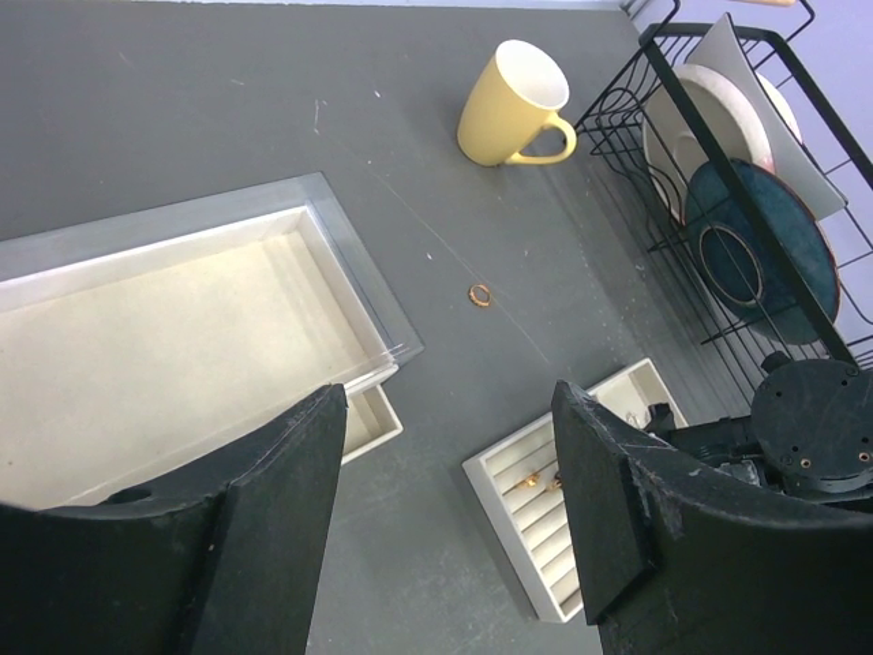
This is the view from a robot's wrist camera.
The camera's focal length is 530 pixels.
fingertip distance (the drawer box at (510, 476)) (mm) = 296
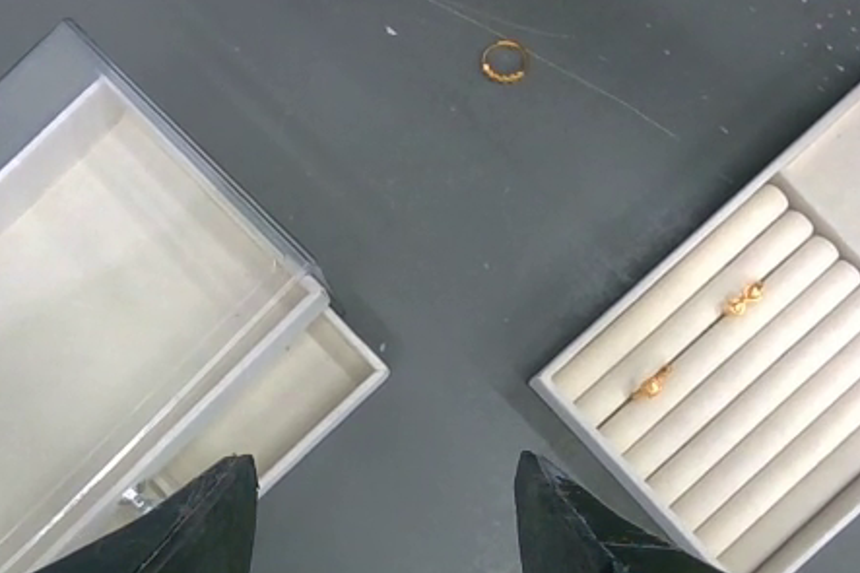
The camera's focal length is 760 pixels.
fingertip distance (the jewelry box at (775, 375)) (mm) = 259
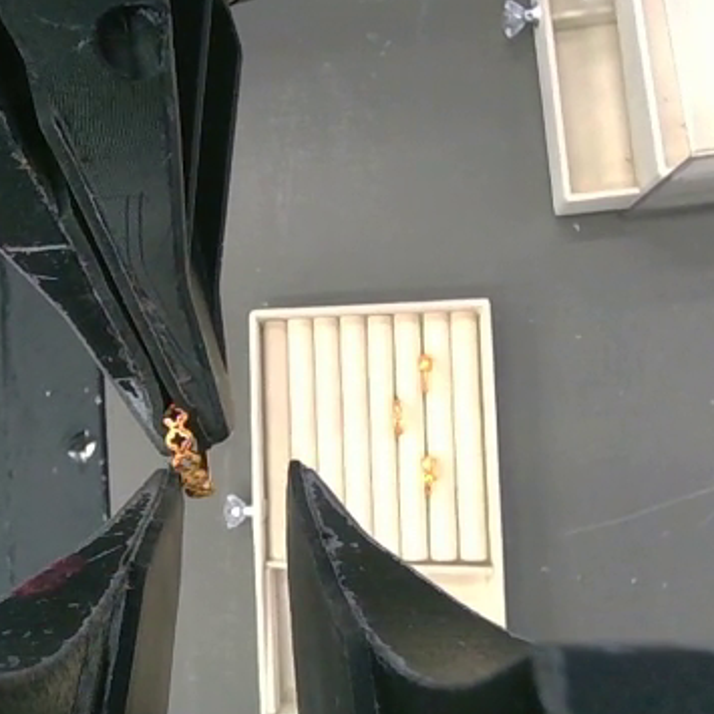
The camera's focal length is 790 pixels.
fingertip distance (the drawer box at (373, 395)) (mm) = 306
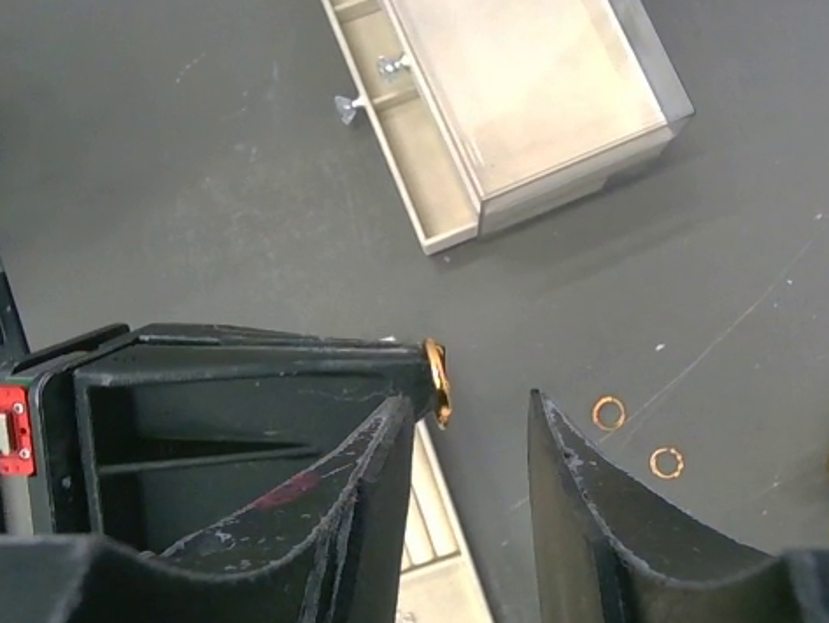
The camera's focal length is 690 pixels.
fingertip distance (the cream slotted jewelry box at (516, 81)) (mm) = 350
